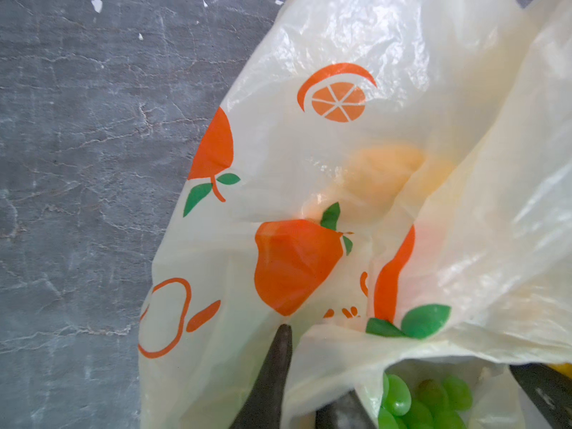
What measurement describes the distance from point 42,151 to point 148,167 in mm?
59

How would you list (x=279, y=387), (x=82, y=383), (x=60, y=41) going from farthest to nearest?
(x=60, y=41), (x=82, y=383), (x=279, y=387)

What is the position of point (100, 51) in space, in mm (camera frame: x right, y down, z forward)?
(-125, -104, 168)

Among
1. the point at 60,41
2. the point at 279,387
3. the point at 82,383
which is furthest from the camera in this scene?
the point at 60,41

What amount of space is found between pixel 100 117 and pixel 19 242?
0.267 ft

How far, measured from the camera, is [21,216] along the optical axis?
0.150 metres

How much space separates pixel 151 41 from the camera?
17.4cm

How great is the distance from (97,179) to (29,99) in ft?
0.203

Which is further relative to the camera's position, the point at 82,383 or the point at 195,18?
the point at 195,18

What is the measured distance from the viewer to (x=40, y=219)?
151 millimetres

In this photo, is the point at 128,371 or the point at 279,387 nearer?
the point at 279,387

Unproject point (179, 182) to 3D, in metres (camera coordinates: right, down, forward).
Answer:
(-0.070, -0.020, 0.165)

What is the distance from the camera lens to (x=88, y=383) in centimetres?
14.4

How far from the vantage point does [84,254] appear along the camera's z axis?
0.152m

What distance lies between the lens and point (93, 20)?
0.170m

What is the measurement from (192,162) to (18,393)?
5.72 inches

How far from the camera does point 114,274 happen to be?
15.3 centimetres

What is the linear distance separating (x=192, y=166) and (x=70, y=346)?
116 mm

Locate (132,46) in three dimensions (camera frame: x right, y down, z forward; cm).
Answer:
(-10.7, -11.0, 17.2)

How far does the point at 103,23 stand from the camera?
17.1 cm

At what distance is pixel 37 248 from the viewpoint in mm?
149

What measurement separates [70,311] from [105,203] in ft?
0.195

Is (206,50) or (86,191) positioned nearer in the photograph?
(86,191)
